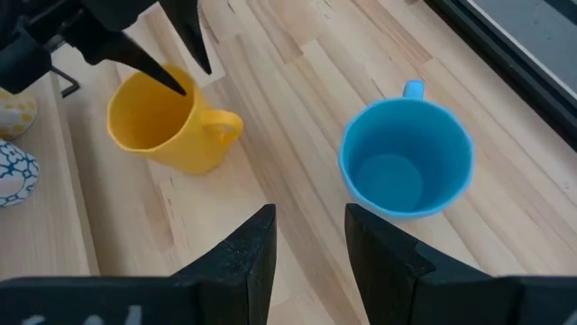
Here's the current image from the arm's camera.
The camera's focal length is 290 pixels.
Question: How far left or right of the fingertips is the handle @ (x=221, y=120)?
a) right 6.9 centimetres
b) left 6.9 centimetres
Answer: b)

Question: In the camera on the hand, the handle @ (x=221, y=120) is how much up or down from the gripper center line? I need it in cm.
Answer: Up 0.2 centimetres.

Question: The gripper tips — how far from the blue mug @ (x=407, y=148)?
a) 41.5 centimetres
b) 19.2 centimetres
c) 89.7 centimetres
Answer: b)

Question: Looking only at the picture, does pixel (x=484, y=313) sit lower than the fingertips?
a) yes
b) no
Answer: a)

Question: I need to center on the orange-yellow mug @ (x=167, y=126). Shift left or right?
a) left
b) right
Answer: a)

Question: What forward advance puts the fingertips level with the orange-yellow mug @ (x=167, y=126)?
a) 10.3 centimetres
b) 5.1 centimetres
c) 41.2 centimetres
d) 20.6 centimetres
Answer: d)

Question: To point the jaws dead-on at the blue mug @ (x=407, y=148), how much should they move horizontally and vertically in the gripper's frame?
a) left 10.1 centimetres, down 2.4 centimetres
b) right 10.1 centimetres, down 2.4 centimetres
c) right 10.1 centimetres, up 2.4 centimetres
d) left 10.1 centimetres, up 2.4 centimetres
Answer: b)

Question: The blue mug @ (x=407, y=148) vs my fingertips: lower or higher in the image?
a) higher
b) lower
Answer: a)

